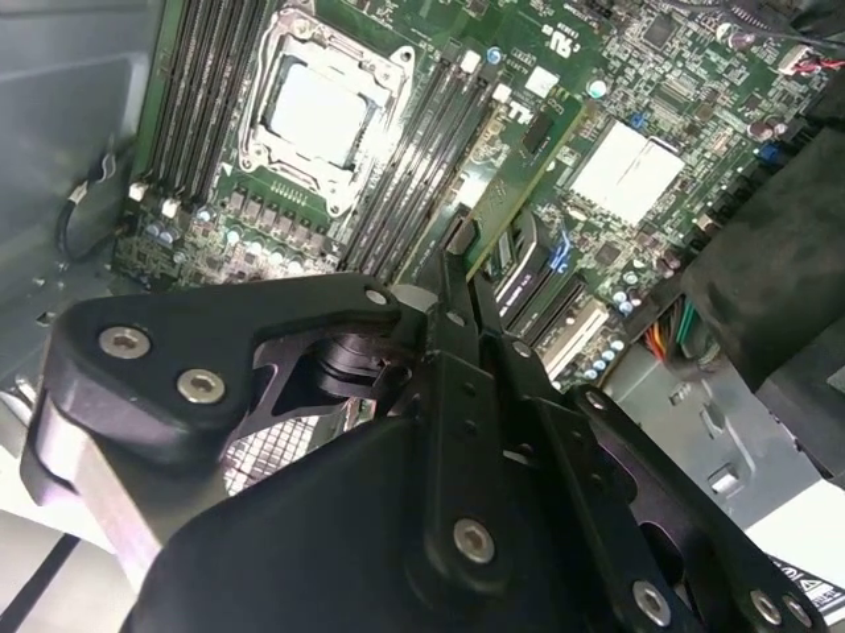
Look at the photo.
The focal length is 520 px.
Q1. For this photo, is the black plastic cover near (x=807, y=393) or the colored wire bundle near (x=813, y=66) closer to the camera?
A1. the black plastic cover

